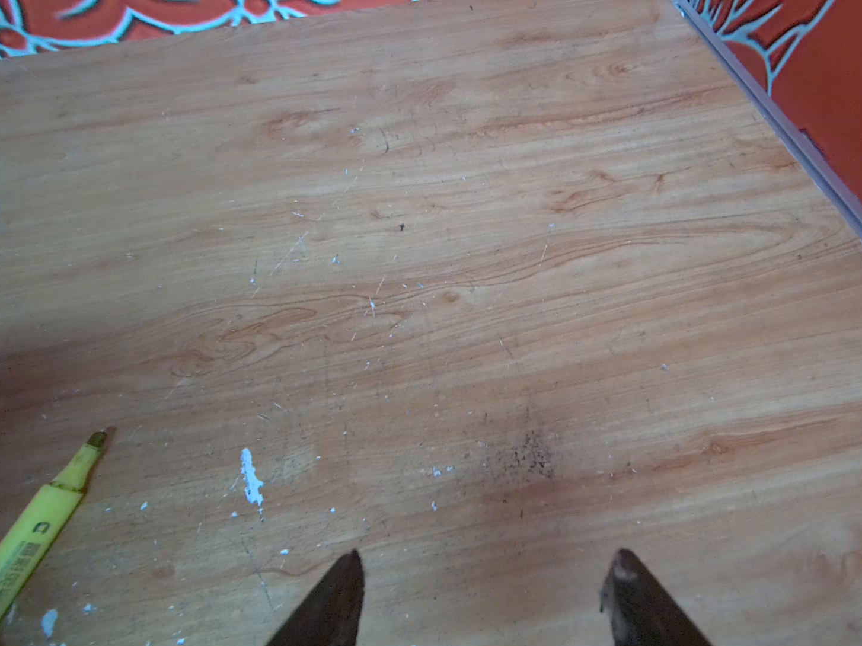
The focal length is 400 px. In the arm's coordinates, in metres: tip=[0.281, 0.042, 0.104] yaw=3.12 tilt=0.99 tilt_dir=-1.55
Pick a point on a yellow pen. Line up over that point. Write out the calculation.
Yellow pen: pixel (31, 531)
Spot straight below the gripper: (494, 578)
Error right in the picture: about -0.203 m
Error up in the picture: about 0.018 m
Picture right, in the arm's axes = (cos(yaw), sin(yaw)) = (cos(3.12), sin(3.12)) = (-1.000, 0.022)
Picture up, in the arm's axes = (-sin(yaw), cos(yaw)) = (-0.022, -1.000)
Move = error right * picture right + error up * picture up = -0.203 * (-1.000, 0.022) + 0.018 * (-0.022, -1.000) = (0.203, -0.022) m
Target = tip + move = (0.281, 0.042) + (0.203, -0.022) = (0.484, 0.020) m
Length of the move = sqrt(0.203^2 + (-0.022)^2) = 0.204 m
Already lined up (within 0.02 m)? 0.204 >= 0.02, so no
